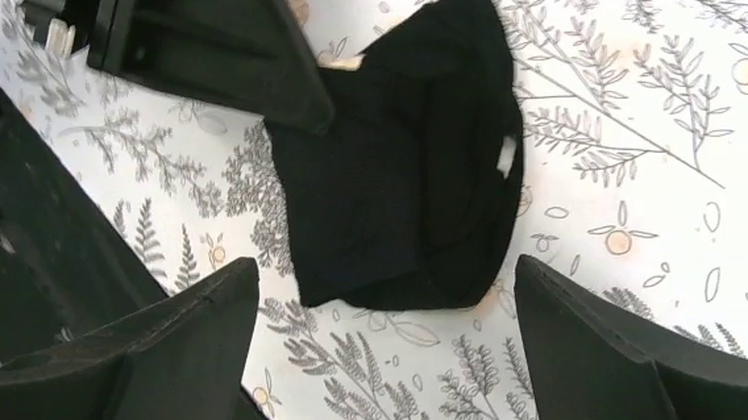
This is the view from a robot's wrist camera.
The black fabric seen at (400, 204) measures 10.1 centimeters across.
